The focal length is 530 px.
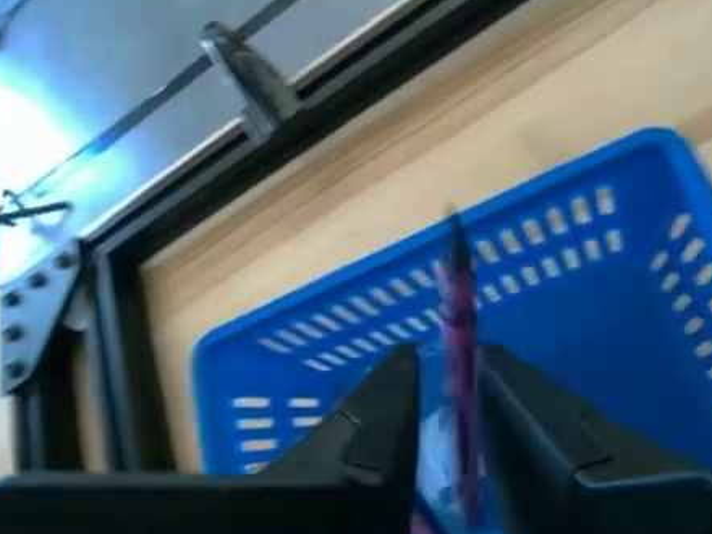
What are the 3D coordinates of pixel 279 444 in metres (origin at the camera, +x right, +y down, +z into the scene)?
(-0.025, 0.058, 0.174)

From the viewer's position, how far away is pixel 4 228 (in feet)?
6.767

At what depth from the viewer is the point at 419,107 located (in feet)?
0.747

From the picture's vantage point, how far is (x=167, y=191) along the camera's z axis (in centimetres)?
26.5

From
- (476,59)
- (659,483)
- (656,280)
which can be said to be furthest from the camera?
(476,59)

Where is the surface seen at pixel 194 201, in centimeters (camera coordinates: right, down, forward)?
(-7.7, -3.1, 26.1)

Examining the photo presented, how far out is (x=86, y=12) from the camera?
227.5 centimetres

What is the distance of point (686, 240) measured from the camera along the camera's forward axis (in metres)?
0.124

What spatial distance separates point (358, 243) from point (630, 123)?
11.4 centimetres

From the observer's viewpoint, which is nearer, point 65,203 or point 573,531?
point 573,531

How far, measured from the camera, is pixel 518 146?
0.656 ft

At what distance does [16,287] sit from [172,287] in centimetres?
8.8

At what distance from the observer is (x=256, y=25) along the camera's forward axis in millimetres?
1738

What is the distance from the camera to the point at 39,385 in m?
0.263

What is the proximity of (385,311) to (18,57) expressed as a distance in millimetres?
2846

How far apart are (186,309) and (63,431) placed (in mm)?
80

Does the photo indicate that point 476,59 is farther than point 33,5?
No

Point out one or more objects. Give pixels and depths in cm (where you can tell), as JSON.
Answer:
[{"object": "blue basket", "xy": [643, 274], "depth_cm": 15.7}, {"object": "purple crayon", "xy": [455, 332]}]
